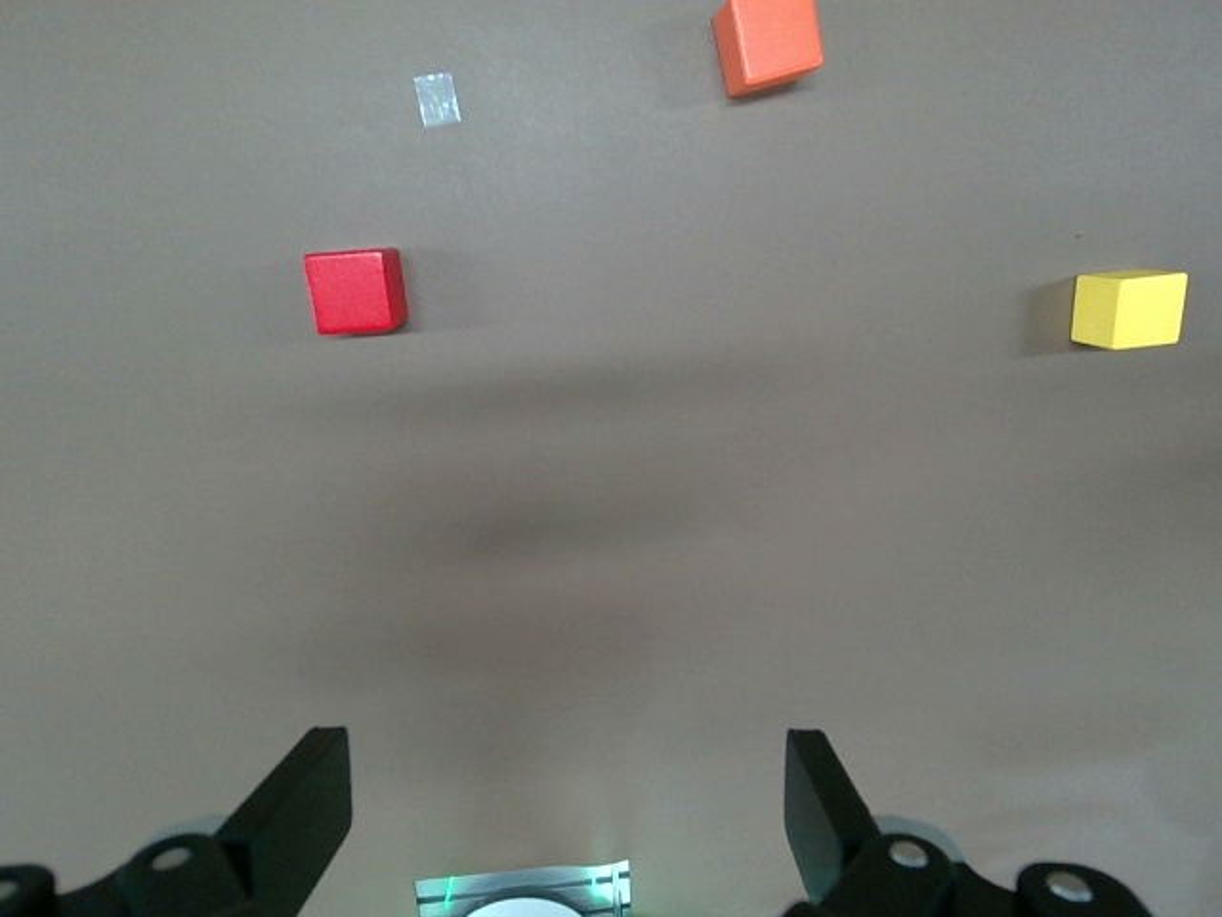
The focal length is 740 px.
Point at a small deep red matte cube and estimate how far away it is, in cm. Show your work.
Pixel: (358, 295)
Edge pixels: (353, 250), (359, 334)
Apparent span = √((359 - 353)² + (334 - 250)²) = 84 px
True span ≈ 5.1 cm
Distance from the camera = focal length × true span / apparent span = 740 × 5.1 / 84 = 44.9 cm
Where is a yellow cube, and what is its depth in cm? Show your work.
Pixel: (1127, 310)
Edge pixels: (1129, 272), (1129, 348)
Apparent span = 348 - 272 = 76 px
True span ≈ 5.3 cm
Distance from the camera = focal length × true span / apparent span = 740 × 5.3 / 76 = 51.6 cm
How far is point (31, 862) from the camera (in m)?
0.62
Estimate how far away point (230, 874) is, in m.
0.10
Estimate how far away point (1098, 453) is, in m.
0.60
